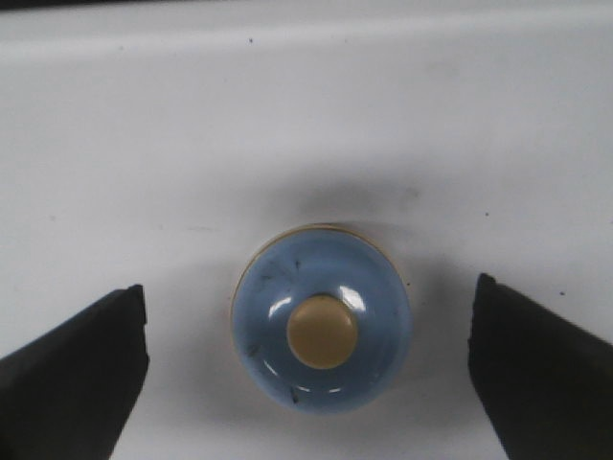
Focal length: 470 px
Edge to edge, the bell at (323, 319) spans 0.06 metres.
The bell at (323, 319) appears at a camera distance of 0.14 metres.
